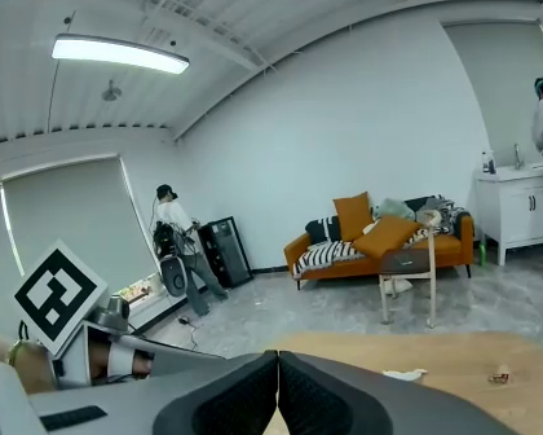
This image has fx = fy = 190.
The front-to-back separation from the spot at pixel (343, 96) back to the spot at pixel (266, 178) is 0.7 m.
Between the spot at pixel (298, 338) and the spot at pixel (120, 244), the lens is nearest to the spot at pixel (298, 338).
From where the picture was taken, the spot at pixel (117, 253) is about 2.3 m away.
Seen from the camera, of the spot at pixel (276, 196) and the spot at pixel (250, 324) the further one is the spot at pixel (276, 196).
